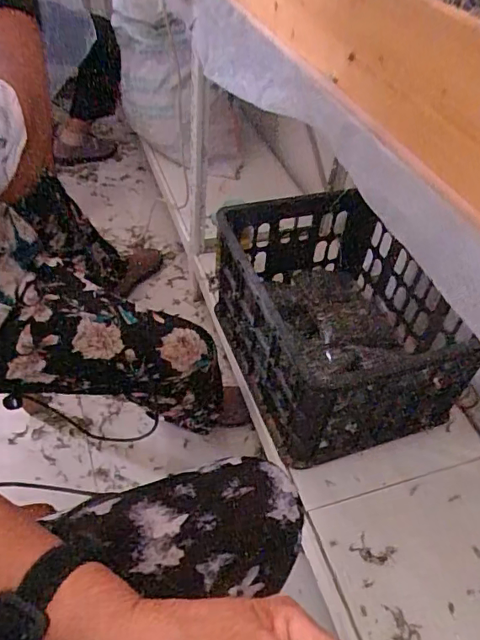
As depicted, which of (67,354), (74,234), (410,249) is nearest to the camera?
(67,354)

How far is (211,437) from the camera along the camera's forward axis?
1.031m

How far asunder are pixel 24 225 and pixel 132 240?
2.782ft

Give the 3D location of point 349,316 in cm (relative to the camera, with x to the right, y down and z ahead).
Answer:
(22.5, -0.8, 101.8)

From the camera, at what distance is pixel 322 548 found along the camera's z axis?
751 millimetres

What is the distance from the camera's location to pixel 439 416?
2.962 ft

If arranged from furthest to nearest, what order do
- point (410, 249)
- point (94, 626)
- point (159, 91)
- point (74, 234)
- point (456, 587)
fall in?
point (159, 91), point (74, 234), point (410, 249), point (456, 587), point (94, 626)

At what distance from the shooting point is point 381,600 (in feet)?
2.327

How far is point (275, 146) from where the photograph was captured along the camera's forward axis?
1381mm

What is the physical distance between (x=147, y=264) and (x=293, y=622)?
1274mm

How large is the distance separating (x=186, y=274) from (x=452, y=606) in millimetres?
1004

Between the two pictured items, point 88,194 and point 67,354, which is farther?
point 88,194

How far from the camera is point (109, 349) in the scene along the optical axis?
24.47 inches

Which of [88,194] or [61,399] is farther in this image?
[88,194]

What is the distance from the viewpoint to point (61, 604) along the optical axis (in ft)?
0.818

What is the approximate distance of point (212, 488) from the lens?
476 millimetres

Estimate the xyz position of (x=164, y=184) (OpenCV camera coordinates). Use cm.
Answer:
(-25.0, -45.0, 165.6)

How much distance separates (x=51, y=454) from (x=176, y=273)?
1.952 feet

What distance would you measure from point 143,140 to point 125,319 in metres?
1.026

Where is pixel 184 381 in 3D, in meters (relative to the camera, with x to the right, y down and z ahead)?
(-0.074, 0.083, 0.668)

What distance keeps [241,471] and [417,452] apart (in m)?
0.511

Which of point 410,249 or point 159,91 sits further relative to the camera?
point 159,91

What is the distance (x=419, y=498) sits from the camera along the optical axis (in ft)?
2.715
